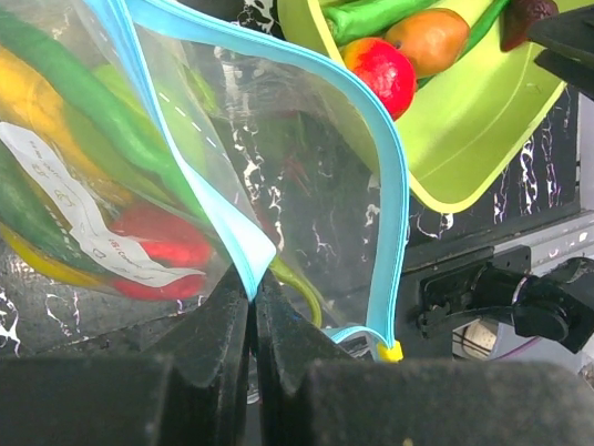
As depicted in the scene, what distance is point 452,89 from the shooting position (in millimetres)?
526

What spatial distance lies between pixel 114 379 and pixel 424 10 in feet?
1.514

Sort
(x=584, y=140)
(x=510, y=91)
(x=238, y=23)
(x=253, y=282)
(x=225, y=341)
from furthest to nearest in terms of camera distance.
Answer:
(x=584, y=140) → (x=510, y=91) → (x=238, y=23) → (x=253, y=282) → (x=225, y=341)

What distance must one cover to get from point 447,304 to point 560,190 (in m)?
0.269

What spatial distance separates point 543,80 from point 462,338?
0.305 metres

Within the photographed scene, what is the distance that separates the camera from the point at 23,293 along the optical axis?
0.314m

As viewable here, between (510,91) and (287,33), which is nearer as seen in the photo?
(287,33)

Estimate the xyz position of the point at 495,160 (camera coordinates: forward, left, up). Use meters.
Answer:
(0.469, -0.188, 0.060)

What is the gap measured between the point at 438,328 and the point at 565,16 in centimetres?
34.0

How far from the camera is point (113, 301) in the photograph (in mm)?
351

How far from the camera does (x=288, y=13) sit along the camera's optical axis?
0.360m

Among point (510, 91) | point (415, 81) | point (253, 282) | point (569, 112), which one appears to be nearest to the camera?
point (253, 282)

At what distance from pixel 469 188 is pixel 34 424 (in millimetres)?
462

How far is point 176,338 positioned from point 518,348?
68.2cm

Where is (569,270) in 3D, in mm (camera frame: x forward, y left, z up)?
(497, -270, -47)

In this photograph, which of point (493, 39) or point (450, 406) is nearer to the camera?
point (450, 406)

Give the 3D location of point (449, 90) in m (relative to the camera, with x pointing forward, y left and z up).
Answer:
(0.524, -0.162, 0.142)

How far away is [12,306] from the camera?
0.311 meters

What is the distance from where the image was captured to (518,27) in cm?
54.6

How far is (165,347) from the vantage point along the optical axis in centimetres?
8.3

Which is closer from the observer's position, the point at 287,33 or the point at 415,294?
the point at 287,33

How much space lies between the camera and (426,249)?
21.58 inches

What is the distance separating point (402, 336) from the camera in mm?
541
